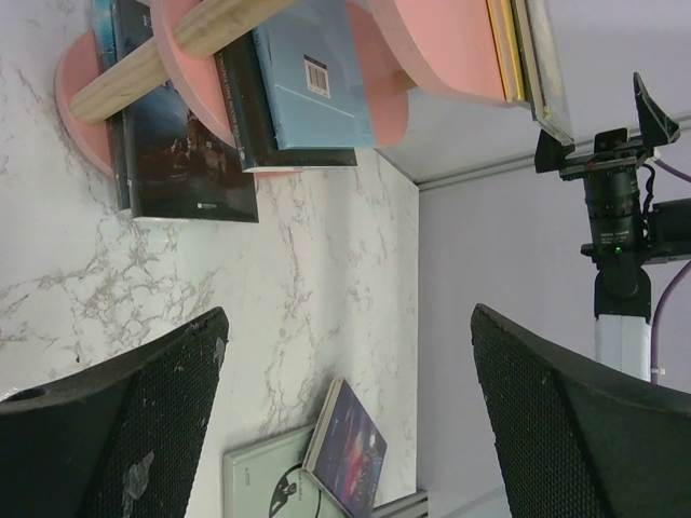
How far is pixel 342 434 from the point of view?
25.13 inches

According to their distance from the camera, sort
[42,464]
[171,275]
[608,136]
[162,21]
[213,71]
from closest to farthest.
[42,464] < [162,21] < [213,71] < [171,275] < [608,136]

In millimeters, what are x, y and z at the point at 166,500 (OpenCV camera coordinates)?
(-45, 58, 102)

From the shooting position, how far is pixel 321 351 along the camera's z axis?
0.689 metres

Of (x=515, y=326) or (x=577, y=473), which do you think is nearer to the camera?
(x=577, y=473)

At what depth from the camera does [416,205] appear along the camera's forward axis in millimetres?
1055

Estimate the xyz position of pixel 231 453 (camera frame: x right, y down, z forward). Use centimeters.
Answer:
(-14.8, 23.8, 51.7)

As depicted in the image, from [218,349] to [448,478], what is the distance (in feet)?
2.990

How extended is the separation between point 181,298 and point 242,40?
29.7cm

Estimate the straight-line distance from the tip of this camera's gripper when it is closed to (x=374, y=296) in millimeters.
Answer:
696

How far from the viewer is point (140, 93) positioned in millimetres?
358

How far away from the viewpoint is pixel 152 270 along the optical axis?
472 millimetres

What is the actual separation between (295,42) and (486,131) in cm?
60.9

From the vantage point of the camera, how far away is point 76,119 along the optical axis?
1.302ft

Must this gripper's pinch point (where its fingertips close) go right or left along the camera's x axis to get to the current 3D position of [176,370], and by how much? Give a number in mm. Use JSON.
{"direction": "left", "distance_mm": 43}

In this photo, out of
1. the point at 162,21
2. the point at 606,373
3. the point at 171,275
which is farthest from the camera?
the point at 171,275

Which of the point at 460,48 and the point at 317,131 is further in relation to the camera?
the point at 317,131

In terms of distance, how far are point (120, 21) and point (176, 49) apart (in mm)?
171

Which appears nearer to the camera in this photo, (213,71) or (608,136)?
(213,71)

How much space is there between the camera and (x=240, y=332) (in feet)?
1.837

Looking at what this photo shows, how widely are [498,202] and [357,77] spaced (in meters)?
0.638

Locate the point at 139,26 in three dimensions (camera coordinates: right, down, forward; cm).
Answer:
(-21.4, -23.6, 42.1)

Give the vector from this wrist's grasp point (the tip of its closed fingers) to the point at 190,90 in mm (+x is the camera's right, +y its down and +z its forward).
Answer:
(-118, -146, 163)

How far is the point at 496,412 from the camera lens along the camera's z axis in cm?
12.3

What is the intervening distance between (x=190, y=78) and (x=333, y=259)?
0.465 m

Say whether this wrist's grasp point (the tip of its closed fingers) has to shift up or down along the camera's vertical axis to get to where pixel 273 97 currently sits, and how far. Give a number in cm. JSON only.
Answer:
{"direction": "up", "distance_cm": 15.0}

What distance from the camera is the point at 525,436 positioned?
103 millimetres
